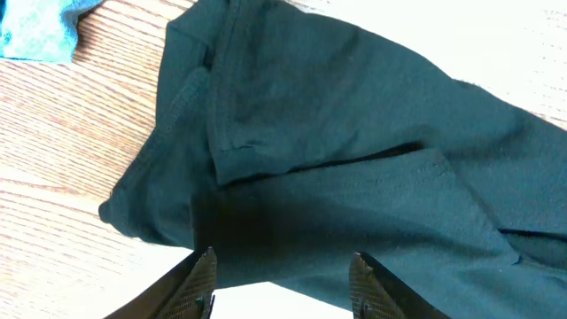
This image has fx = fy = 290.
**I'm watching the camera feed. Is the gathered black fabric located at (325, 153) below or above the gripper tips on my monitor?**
above

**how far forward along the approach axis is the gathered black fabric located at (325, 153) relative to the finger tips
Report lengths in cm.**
10.3 centimetres

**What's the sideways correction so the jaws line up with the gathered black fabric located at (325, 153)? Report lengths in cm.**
2.8 centimetres to the right

